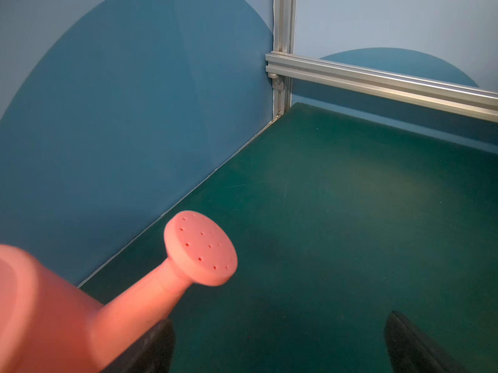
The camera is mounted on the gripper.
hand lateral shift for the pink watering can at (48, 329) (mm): left by 95
